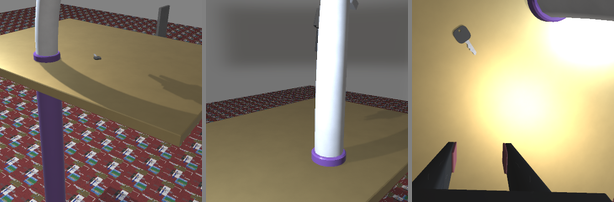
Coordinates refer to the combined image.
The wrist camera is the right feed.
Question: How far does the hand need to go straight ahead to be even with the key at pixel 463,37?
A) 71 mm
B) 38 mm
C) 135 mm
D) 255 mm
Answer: D

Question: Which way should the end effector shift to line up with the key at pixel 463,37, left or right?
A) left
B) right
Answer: A

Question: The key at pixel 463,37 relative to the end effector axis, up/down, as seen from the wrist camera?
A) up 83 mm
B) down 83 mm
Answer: A

